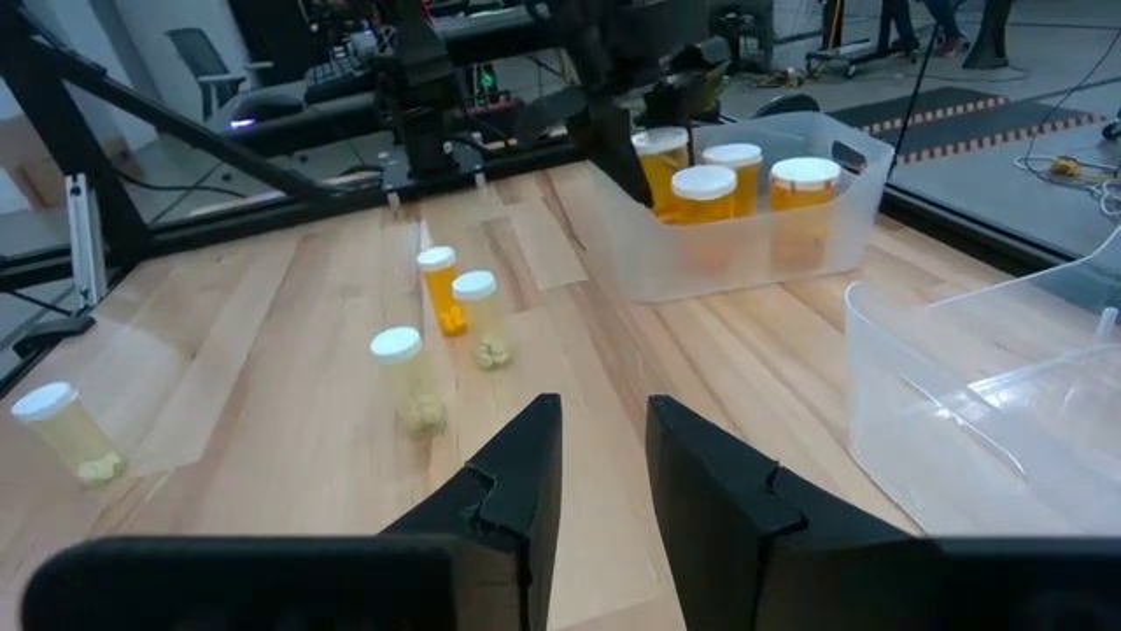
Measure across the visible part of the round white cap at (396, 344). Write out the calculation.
True size ≈ 2.4 cm
Edge pixels: (376, 355), (420, 333)
Size in the image = sqrt((420 - 376)^2 + (355 - 333)^2) = 49 px
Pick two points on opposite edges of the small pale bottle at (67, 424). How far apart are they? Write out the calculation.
True size ≈ 6.6 cm
Edge pixels: (34, 391), (118, 476)
Size in the image = sqrt((118 - 34)^2 + (476 - 391)^2) = 120 px
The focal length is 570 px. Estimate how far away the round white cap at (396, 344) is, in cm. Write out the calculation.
Depth = focal length * true size / size in the image = 570 * 2.4 / 49 = 27.9 cm
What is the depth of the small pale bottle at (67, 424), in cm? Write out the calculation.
Depth = focal length * true size / size in the image = 570 * 6.6 / 120 = 31.4 cm
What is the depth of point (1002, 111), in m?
3.17
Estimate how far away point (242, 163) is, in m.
0.64
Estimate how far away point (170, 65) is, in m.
4.31
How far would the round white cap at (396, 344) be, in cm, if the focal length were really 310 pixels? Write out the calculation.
Depth = focal length * true size / size in the image = 310 * 2.4 / 49 = 15.2 cm
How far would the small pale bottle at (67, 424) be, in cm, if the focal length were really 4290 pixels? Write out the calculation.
Depth = focal length * true size / size in the image = 4290 * 6.6 / 120 = 235.9 cm
